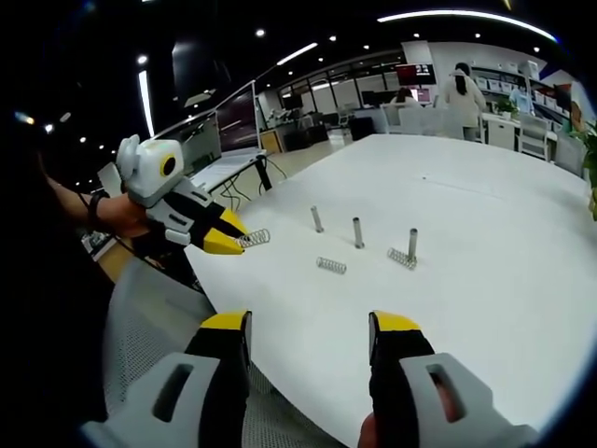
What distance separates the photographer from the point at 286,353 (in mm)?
216

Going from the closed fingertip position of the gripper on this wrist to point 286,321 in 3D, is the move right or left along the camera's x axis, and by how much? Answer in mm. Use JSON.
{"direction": "left", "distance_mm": 31}

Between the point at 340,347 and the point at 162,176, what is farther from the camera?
the point at 340,347

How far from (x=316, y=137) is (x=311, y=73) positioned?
2.242m

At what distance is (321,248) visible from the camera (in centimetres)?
36.9

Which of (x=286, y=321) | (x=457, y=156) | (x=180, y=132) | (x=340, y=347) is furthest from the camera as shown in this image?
(x=180, y=132)

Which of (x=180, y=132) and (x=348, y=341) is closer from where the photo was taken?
(x=348, y=341)

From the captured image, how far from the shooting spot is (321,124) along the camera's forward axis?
4.769 metres

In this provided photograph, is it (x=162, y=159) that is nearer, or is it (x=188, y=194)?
(x=162, y=159)

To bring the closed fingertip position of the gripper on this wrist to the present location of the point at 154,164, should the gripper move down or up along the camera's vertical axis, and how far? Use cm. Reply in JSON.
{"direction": "up", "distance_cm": 12.8}

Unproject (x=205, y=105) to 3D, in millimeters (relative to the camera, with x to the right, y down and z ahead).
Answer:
(-3060, -3738, 4614)

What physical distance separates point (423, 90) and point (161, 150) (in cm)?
356.7

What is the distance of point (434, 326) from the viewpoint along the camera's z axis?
183 mm

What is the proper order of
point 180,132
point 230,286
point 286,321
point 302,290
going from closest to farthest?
1. point 286,321
2. point 302,290
3. point 230,286
4. point 180,132

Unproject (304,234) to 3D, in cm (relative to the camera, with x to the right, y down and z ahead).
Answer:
(-0.3, 1.3, 42.1)

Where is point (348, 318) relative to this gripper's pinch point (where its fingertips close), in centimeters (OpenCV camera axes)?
(5.2, 5.7, 11.1)

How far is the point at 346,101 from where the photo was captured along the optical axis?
4738 mm

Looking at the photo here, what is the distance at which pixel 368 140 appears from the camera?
0.991 meters

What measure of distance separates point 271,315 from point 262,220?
30.7cm

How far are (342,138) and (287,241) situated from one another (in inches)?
197.02

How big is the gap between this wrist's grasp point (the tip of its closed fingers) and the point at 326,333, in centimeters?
12.7

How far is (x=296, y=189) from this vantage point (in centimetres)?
64.9

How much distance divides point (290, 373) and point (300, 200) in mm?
455

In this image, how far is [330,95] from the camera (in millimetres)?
4788

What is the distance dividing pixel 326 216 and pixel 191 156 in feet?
20.292

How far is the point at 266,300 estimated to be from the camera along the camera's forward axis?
301mm

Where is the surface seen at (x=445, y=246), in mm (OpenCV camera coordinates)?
(237, 31, 275)
